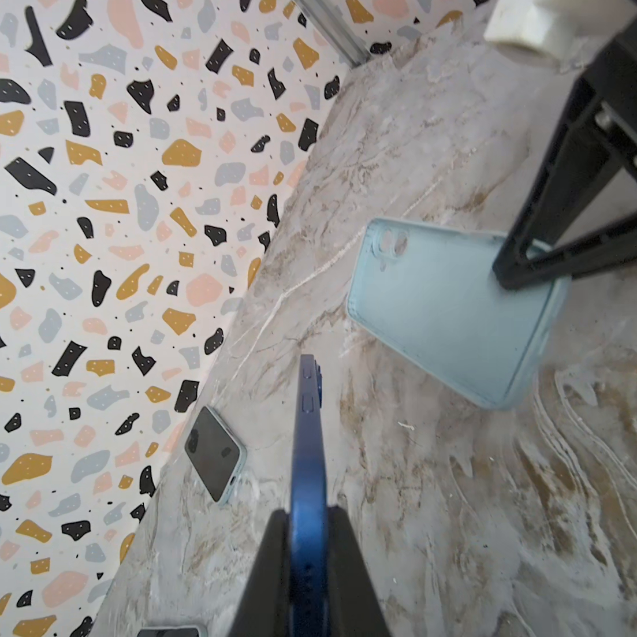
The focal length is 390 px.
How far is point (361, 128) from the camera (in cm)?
59.7
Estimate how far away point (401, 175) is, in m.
0.481
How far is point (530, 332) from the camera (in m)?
0.170
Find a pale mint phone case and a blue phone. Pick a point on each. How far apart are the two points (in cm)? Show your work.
Pale mint phone case: at (428, 298), depth ≈ 22.6 cm
Blue phone: at (308, 531), depth ≈ 7.7 cm
Difference in the image plane ≈ 8.6 cm
Depth difference = 22.6 - 7.7 = 14.9 cm
Straight-line distance = sqrt(difference in the image plane^2 + depth difference^2) = sqrt(8.6^2 + 14.9^2) = 17.2 cm
